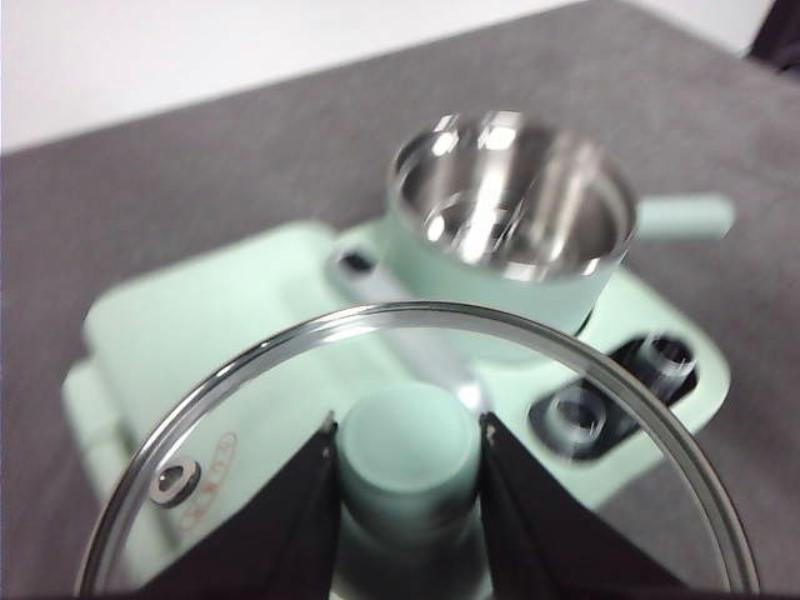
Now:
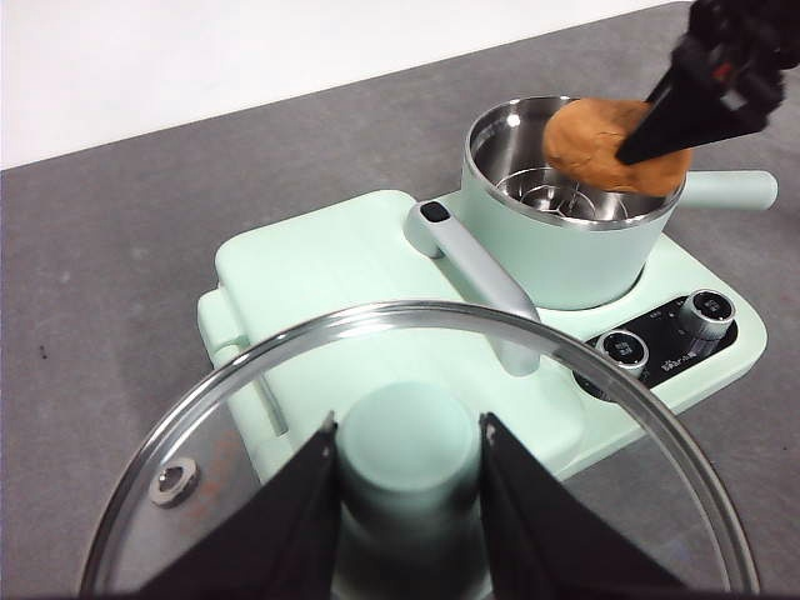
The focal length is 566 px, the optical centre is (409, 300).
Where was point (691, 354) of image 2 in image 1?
hidden
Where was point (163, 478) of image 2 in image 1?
moved
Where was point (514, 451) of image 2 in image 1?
on the gripper
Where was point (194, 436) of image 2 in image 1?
moved
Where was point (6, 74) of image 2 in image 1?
out of view
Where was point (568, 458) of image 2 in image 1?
hidden
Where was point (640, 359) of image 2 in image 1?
[596, 420]
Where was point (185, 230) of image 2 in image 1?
[58, 271]
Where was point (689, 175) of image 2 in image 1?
[637, 203]
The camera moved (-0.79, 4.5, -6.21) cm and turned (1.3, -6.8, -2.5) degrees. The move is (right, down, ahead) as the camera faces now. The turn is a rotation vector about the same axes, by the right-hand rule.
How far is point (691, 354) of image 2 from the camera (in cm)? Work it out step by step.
In image 1: hidden, so can't triangulate
Depth ≈ 40.2 cm
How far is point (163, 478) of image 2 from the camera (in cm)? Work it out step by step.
In image 1: it moved, so can't triangulate
Depth ≈ 15.8 cm
